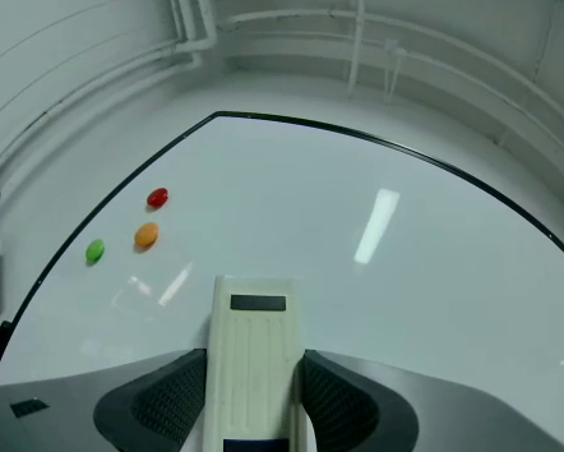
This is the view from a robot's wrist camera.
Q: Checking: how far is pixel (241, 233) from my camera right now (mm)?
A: 175 mm
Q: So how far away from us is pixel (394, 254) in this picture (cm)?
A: 15.2 cm
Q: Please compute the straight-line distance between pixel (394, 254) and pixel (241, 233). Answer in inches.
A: 5.3 in
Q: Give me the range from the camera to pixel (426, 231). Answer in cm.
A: 16.5 cm
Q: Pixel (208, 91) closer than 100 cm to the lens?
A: no
